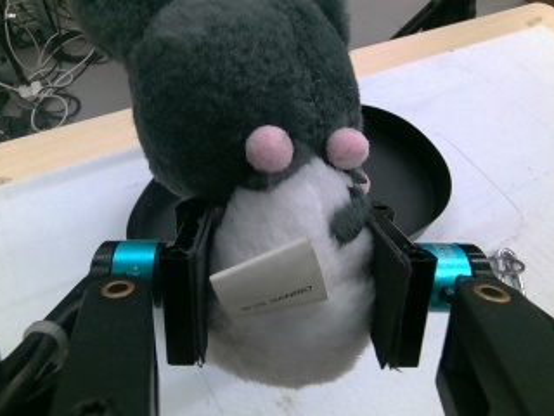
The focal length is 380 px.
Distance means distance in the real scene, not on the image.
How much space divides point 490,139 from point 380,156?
0.14 meters

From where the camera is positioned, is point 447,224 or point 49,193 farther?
point 447,224

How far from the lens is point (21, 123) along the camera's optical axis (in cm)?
110.9

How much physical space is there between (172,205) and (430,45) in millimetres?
458

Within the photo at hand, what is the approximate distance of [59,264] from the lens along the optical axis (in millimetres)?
281

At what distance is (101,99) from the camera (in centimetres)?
125.9

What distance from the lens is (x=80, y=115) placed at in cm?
120.6

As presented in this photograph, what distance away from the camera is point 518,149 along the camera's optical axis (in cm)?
43.6

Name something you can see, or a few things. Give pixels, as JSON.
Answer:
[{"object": "dark grey plush mouse toy", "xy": [258, 163]}]

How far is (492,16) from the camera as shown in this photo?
636mm

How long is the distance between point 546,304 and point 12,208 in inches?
18.02

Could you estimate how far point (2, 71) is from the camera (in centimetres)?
114.6

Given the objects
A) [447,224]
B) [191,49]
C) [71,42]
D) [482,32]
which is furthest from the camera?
[71,42]

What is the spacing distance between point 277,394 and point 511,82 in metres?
0.48

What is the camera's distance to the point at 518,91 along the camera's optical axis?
19.60 inches

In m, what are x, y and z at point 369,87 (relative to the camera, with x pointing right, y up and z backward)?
(0.109, 0.144, -0.457)

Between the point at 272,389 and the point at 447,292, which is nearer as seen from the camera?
the point at 447,292

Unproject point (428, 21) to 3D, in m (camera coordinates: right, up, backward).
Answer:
(0.549, 0.681, -1.415)
